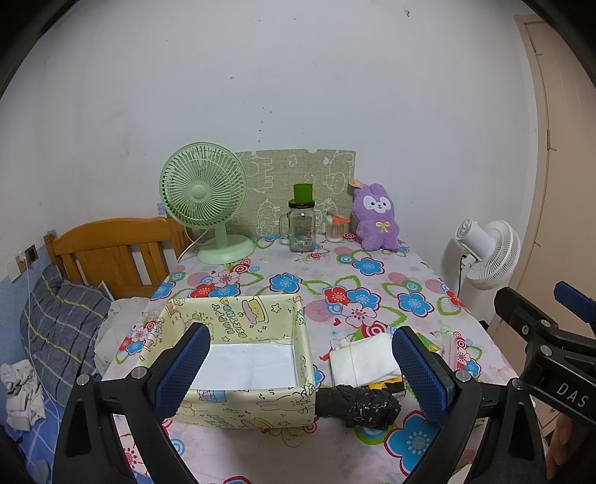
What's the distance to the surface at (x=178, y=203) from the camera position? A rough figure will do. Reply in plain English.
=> Relative to the camera, the surface at (x=178, y=203) sits at a depth of 47 cm.
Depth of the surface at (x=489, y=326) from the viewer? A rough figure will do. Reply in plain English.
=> In this image, the depth of the surface at (x=489, y=326) is roughly 107 cm.
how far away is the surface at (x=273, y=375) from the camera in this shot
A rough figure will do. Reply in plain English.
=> Seen from the camera, the surface at (x=273, y=375) lies at a depth of 29 cm.
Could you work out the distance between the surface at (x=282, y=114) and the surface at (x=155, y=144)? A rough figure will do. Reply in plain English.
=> Between the surface at (x=282, y=114) and the surface at (x=155, y=144), the distance is 43 cm.
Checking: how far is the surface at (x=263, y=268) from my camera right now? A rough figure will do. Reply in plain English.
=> Relative to the camera, the surface at (x=263, y=268) sits at a depth of 57 cm.
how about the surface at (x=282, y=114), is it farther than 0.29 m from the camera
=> Yes
